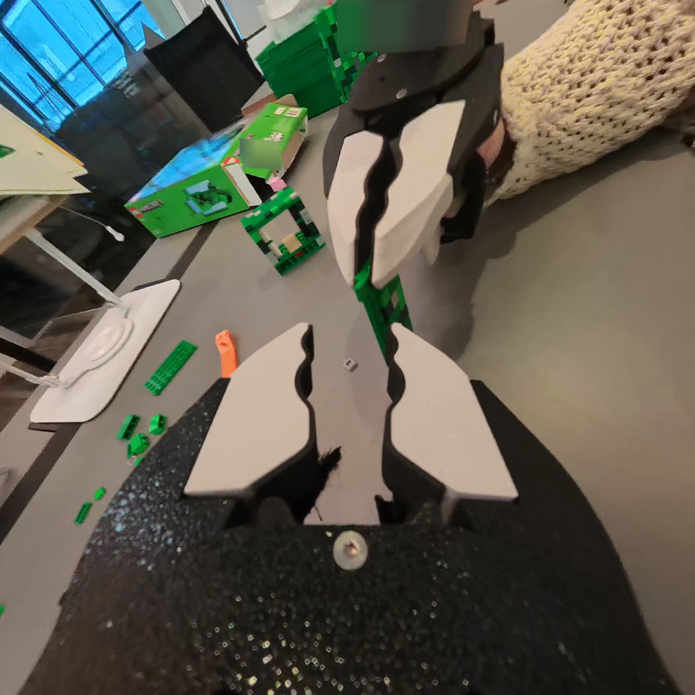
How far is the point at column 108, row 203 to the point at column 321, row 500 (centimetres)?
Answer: 409.9 centimetres
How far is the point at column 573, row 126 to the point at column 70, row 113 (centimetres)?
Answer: 551.9 centimetres
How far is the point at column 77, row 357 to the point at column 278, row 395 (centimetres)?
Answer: 50.8 centimetres
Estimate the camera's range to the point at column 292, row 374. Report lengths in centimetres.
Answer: 9.5 centimetres
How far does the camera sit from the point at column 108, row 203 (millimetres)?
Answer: 3035 millimetres
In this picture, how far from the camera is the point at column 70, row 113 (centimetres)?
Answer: 352.6 centimetres
